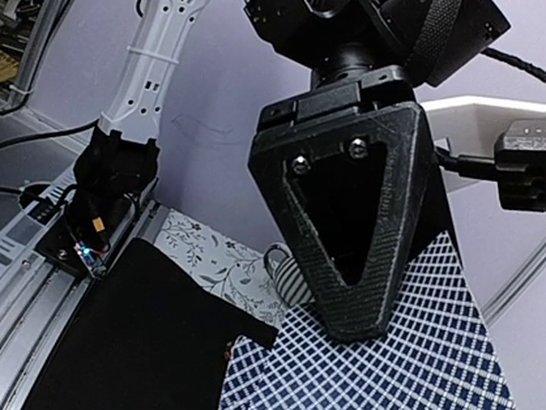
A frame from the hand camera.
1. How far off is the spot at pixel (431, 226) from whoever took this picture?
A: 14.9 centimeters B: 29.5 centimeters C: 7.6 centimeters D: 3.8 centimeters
A
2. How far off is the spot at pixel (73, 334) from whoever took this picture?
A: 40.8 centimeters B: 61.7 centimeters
A
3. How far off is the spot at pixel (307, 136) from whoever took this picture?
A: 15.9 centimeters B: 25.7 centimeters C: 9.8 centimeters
A
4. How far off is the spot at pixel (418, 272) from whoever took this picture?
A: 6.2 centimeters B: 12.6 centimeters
B
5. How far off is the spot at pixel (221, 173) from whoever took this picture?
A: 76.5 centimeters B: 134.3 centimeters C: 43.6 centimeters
A
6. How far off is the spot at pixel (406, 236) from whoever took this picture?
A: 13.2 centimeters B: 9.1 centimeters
A
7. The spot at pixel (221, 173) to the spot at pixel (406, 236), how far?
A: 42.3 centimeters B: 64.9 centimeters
B
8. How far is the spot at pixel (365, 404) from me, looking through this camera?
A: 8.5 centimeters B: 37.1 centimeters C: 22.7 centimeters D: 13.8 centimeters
A
